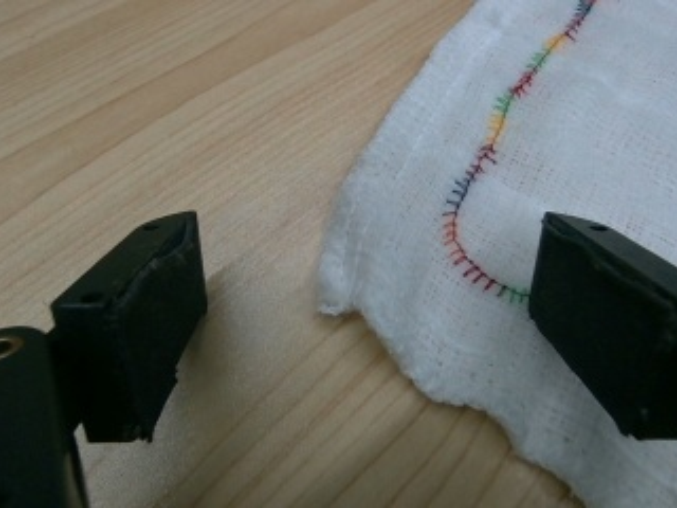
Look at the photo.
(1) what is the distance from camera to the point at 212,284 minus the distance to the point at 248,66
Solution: -2.9 centimetres.
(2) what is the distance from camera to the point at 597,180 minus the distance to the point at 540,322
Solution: 2.5 centimetres.
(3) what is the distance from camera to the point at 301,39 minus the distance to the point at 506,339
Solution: 3.7 centimetres.
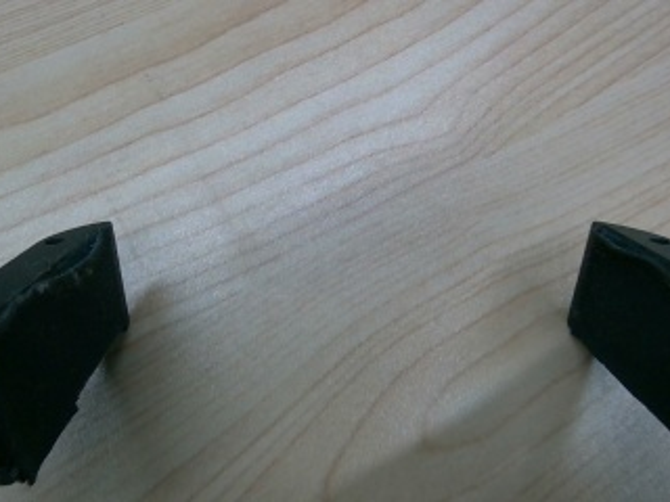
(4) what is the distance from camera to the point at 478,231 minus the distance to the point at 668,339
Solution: 3.6 centimetres.
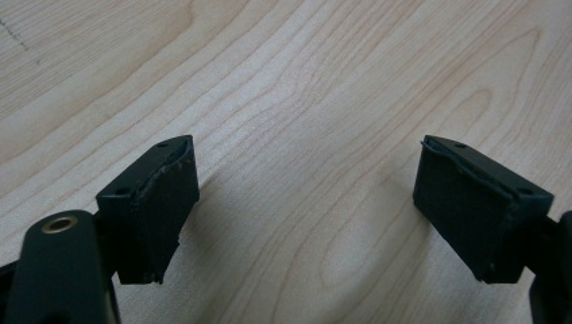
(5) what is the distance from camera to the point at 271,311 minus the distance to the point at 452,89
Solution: -3.4 centimetres.
